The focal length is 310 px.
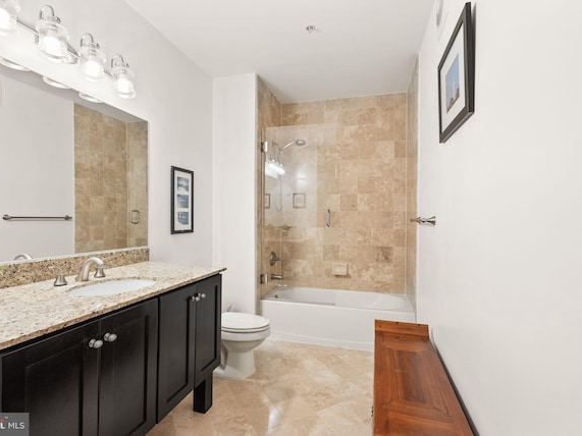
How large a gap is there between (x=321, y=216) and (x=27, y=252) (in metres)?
2.65

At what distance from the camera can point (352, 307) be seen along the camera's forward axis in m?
3.28

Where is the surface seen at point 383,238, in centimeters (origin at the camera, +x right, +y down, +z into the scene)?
(106, 24, 359)

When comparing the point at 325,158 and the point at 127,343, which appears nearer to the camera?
the point at 127,343

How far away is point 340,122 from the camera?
12.2ft

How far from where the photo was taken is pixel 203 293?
182cm

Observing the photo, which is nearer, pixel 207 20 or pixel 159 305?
pixel 159 305

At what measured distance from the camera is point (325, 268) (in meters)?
3.69

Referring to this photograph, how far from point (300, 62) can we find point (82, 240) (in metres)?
2.30

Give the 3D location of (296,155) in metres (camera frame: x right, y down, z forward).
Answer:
(0.05, -0.71, 3.49)

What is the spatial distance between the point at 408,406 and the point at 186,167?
235cm

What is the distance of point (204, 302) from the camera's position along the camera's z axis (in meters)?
1.84

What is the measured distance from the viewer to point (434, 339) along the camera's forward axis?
1.79m

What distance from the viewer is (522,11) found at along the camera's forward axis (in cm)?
77

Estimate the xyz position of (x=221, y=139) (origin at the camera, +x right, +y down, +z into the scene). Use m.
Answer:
(-0.71, -0.81, 3.14)

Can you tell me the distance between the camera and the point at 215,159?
3.15 m

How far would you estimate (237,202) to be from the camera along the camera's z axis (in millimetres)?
3116

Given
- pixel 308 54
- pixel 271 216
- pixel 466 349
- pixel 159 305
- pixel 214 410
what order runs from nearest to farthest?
pixel 466 349, pixel 159 305, pixel 214 410, pixel 308 54, pixel 271 216

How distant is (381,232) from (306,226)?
0.87 m

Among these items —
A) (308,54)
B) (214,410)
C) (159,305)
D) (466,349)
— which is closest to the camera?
(466,349)

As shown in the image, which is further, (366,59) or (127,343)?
(366,59)

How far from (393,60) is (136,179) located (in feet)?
7.95

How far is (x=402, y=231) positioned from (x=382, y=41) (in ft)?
6.39
